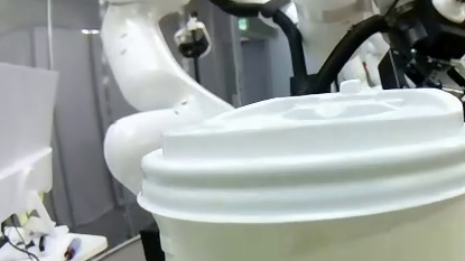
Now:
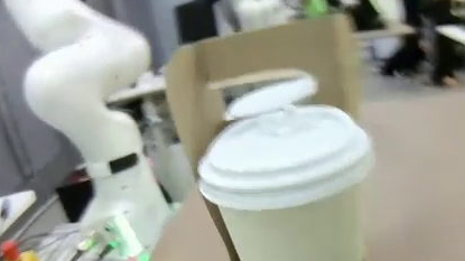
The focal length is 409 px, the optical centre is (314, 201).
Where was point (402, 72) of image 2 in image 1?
out of view
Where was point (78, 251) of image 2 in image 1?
out of view
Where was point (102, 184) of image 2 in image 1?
out of view
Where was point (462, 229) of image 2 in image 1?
out of view
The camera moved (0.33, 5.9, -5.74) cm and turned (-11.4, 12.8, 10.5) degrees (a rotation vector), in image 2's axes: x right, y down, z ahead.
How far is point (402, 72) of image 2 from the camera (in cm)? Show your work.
In image 1: out of view, so can't triangulate
Depth by eye ≈ 439.5 cm
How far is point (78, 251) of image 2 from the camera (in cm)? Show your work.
In image 1: out of view, so can't triangulate
Depth by eye ≈ 64.9 cm
